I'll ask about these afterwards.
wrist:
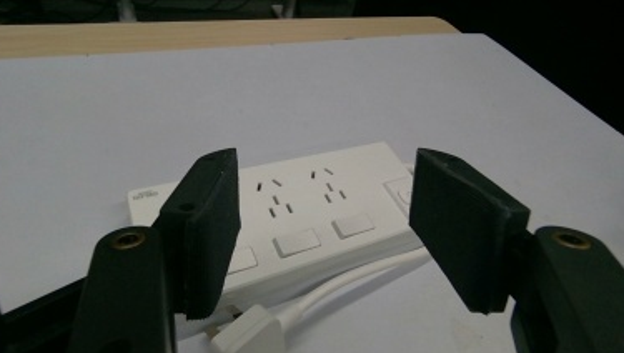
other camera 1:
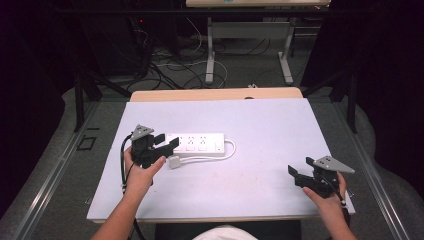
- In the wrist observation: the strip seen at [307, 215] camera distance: 0.249 m
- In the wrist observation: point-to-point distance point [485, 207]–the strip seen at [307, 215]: 0.175 m
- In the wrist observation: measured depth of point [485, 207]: 0.081 m
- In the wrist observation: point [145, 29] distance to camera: 0.436 m
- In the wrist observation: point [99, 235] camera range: 0.232 m
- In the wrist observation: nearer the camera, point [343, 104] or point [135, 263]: point [135, 263]
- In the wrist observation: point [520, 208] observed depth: 0.077 m
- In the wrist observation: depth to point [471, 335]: 0.244 m
